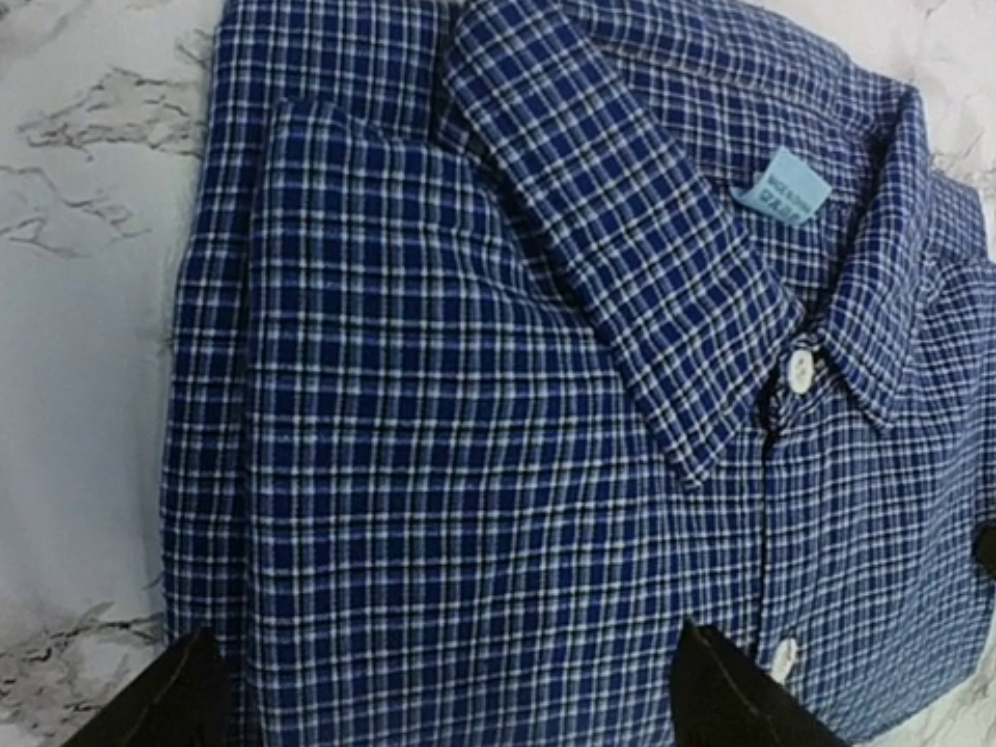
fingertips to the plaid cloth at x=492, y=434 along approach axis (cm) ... 5
